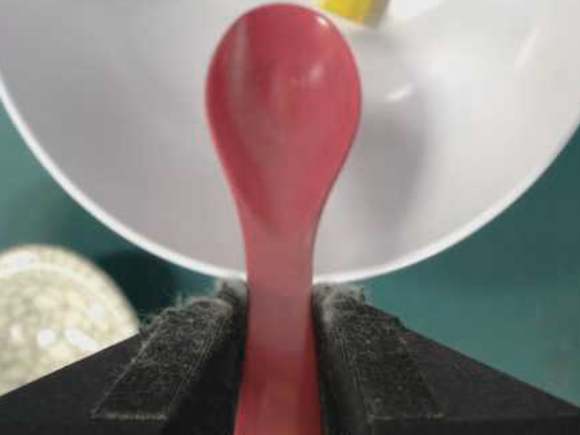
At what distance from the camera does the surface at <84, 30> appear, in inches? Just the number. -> 9.3
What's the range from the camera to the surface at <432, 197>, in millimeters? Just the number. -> 227
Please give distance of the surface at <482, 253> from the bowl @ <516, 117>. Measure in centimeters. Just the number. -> 6.2
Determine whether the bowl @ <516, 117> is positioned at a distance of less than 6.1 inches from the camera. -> no
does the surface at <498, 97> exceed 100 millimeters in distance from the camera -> yes
